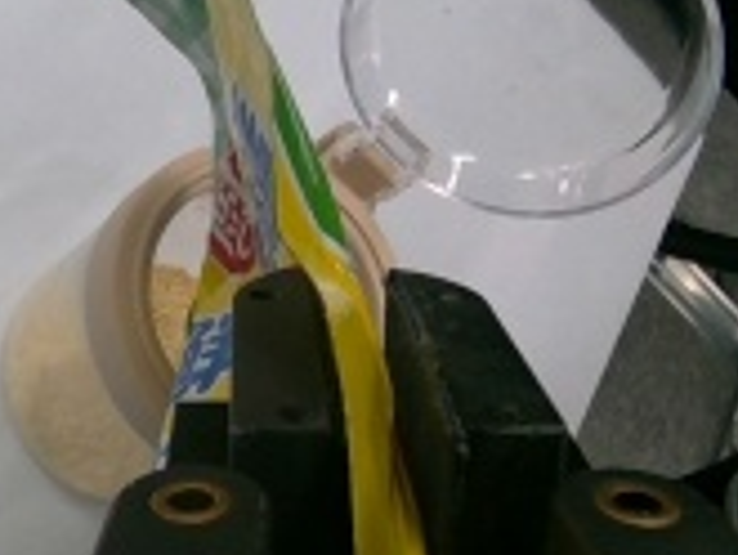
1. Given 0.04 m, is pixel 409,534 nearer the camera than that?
no
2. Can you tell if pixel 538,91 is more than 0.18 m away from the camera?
yes
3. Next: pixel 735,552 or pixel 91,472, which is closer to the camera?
pixel 735,552
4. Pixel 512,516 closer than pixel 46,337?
yes
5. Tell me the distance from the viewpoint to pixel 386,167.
0.248 m
